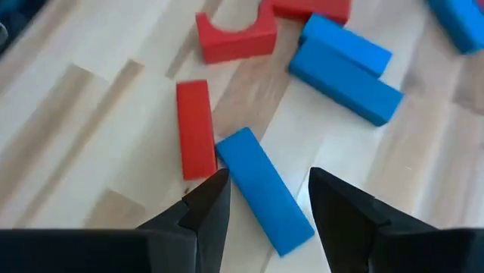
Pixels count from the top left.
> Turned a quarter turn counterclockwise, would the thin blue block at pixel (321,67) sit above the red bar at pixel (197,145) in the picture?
yes
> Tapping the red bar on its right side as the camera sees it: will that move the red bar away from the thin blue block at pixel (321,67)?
yes
